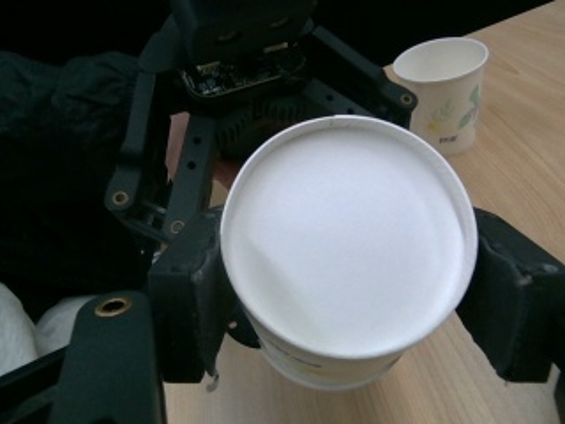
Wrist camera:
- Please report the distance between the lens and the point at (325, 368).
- 7.9 cm
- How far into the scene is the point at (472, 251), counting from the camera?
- 7.2 cm
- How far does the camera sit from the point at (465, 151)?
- 32.7 cm
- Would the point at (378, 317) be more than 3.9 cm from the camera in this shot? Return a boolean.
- true
